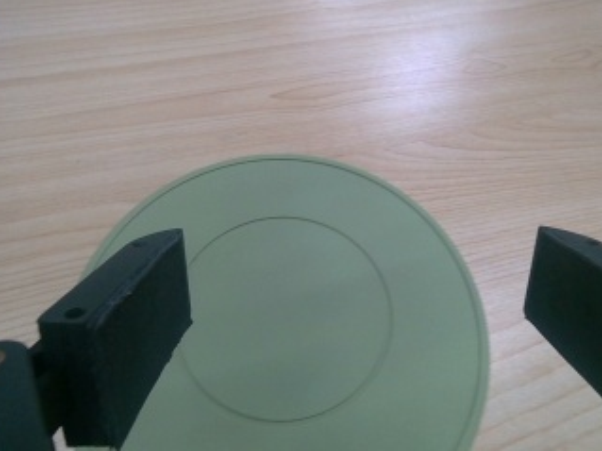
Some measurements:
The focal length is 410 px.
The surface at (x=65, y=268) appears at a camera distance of 17.2 cm.
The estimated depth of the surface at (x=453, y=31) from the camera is 28.4 cm.
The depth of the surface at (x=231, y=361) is 15.0 cm.
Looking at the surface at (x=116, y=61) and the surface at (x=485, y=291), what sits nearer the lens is the surface at (x=485, y=291).
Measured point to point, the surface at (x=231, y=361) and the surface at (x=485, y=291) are 11.0 cm apart.
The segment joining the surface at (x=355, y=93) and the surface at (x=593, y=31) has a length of 20.4 cm.
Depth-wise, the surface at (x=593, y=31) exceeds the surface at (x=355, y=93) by 5.4 cm.
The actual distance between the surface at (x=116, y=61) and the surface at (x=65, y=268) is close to 13.9 cm.
